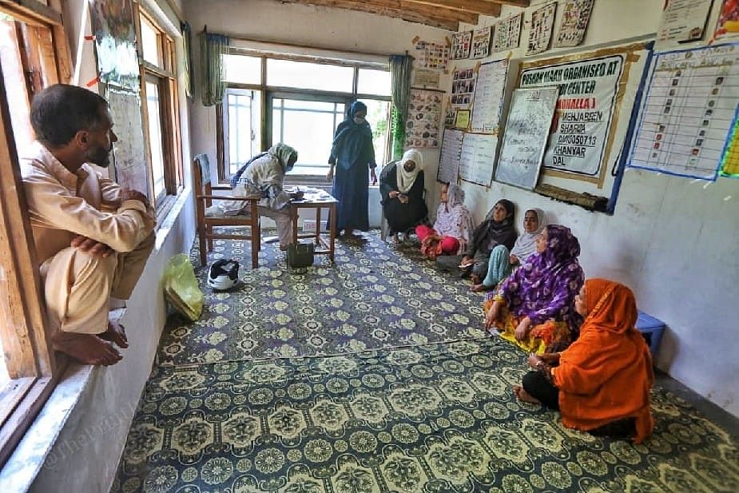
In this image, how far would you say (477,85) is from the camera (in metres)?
4.28

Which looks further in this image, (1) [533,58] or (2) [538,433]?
(1) [533,58]

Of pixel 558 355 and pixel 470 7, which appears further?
pixel 470 7

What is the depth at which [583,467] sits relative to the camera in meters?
1.69

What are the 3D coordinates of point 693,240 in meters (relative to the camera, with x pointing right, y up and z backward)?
(1.78, 0.03, -2.24)

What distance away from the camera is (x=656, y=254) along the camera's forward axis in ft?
8.07

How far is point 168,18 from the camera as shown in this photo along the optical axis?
119 inches

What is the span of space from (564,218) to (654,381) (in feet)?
4.32

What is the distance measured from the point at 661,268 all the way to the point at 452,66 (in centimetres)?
332

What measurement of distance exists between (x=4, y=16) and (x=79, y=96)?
41cm

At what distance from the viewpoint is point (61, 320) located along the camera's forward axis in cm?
116

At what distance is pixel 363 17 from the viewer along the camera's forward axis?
4.42 meters

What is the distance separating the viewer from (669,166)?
2.38 metres

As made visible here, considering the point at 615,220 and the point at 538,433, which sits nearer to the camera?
the point at 538,433

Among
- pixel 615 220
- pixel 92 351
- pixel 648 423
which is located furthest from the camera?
pixel 615 220

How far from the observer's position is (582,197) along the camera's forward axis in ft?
9.76

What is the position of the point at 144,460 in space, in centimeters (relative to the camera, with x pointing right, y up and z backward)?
(-87, -82, -157)

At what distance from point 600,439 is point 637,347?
452mm

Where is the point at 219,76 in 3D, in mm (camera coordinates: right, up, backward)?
(-1516, 1717, -4113)

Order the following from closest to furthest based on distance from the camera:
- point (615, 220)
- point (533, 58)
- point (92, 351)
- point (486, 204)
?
point (92, 351) < point (615, 220) < point (533, 58) < point (486, 204)

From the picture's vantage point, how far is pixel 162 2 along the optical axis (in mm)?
2809

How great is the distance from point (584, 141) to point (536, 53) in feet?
3.28

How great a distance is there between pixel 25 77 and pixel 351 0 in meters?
3.46
